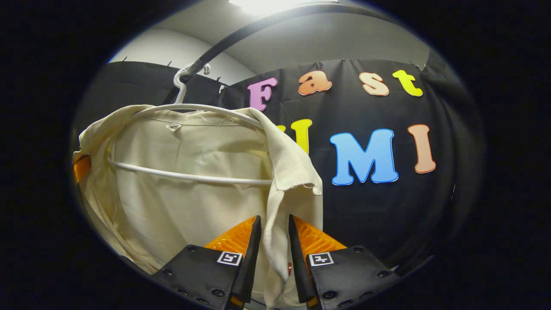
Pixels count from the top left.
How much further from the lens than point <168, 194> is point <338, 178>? Roughly 503 millimetres farther from the camera.
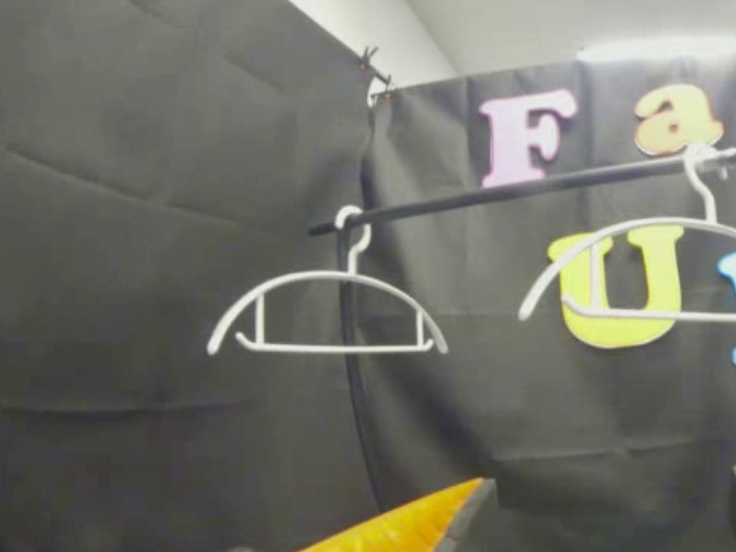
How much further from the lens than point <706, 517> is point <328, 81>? Roughly 649 millimetres farther from the camera.
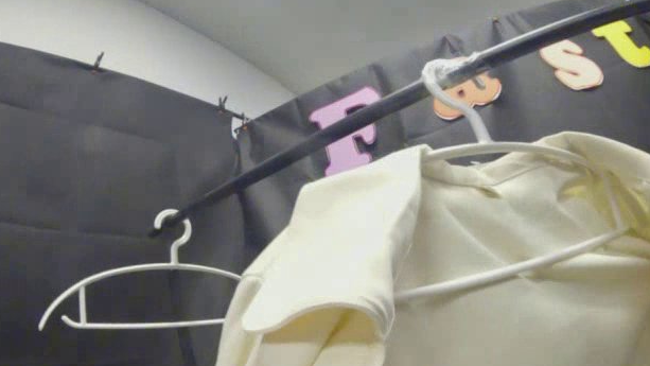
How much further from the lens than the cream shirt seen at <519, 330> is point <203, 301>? Roughly 709 millimetres farther from the camera.
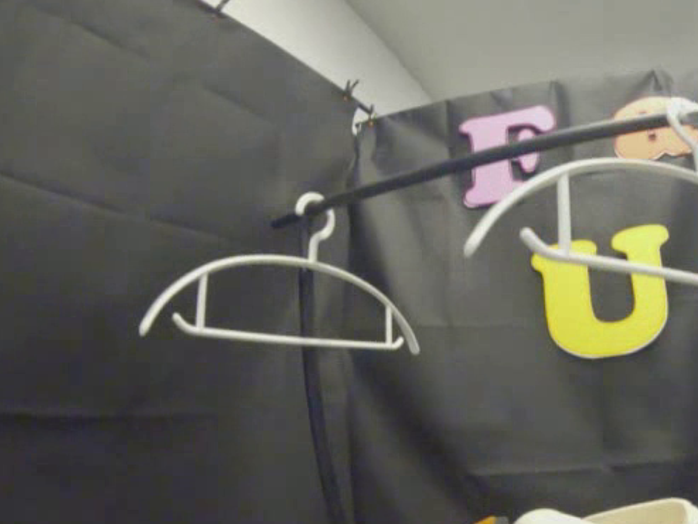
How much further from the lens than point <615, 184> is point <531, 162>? Roughly 150 millimetres farther from the camera.
